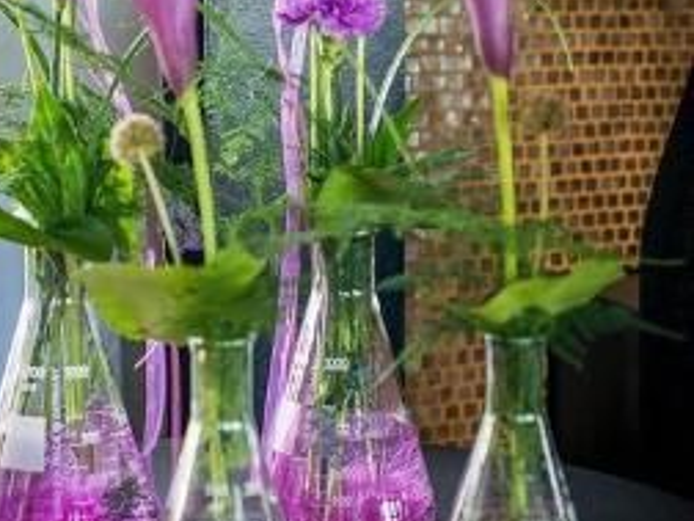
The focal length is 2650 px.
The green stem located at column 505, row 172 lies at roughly 1.58m from the camera.
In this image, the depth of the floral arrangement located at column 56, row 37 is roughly 1.73m.
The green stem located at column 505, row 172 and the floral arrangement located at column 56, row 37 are 0.33m apart.
